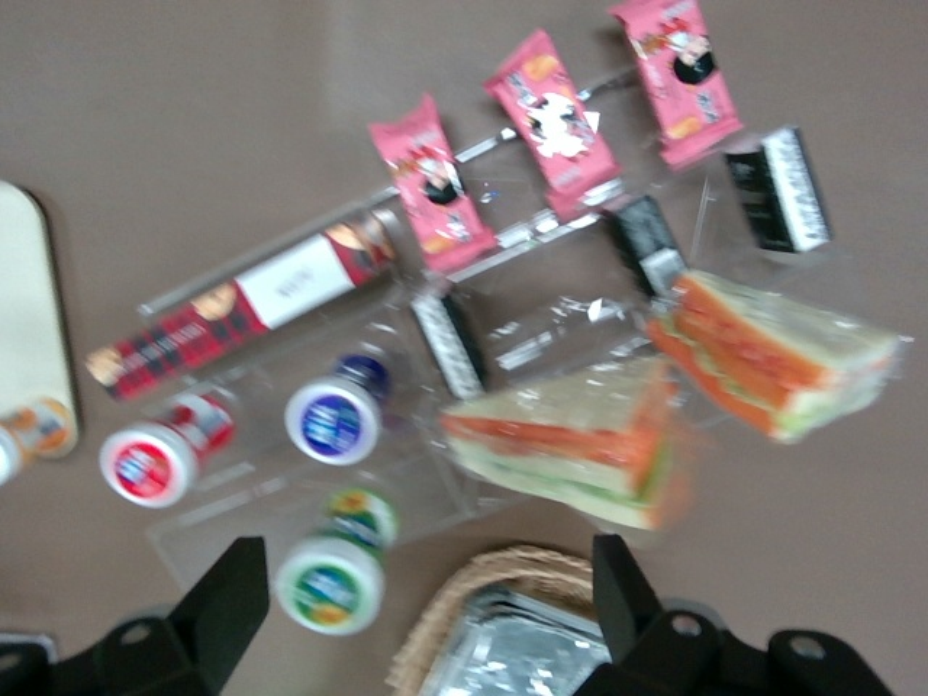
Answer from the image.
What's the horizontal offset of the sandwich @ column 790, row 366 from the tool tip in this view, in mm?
right 157
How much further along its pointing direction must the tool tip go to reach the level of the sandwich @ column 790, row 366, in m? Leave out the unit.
0.106
